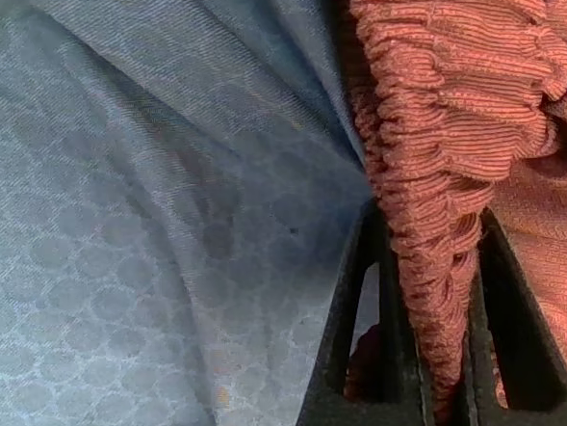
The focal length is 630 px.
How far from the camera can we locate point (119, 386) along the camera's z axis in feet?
0.421

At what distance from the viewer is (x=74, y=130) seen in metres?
0.119

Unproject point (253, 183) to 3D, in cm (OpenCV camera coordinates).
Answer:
(-0.5, -0.6, 12.7)

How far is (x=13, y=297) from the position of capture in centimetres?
11.9

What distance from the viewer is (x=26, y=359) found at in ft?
0.400

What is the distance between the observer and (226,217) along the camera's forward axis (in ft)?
0.418

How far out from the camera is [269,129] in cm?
12.3

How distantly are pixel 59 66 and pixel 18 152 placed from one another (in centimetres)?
1.7

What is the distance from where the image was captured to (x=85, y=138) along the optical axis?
4.71 inches

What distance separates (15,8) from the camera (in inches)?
4.48

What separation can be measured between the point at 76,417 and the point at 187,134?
59mm

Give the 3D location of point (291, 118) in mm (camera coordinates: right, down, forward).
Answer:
(2, -18, 122)

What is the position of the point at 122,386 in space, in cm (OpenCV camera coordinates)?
(-3.1, 3.4, 12.8)

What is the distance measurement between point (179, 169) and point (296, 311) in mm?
37

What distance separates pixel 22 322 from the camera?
0.120 meters
